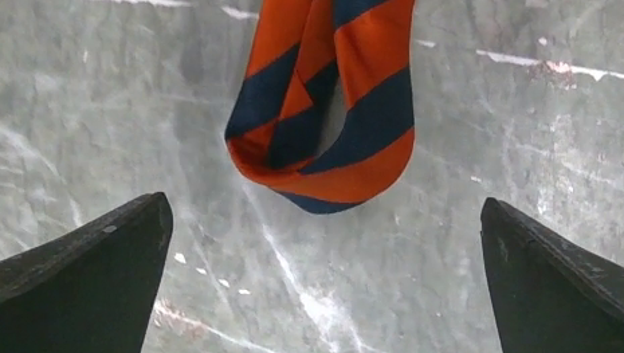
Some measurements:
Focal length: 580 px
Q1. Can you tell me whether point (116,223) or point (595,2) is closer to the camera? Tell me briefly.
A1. Between point (116,223) and point (595,2), the one that comes first in depth is point (116,223).

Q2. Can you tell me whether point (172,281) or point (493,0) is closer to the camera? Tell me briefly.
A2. Between point (172,281) and point (493,0), the one that comes first in depth is point (493,0).

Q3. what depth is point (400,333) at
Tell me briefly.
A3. The depth of point (400,333) is 24.3cm.

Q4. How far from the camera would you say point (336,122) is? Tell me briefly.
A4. Point (336,122) is at a depth of 22.7cm.

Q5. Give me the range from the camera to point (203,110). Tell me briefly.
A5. The depth of point (203,110) is 23.0cm.

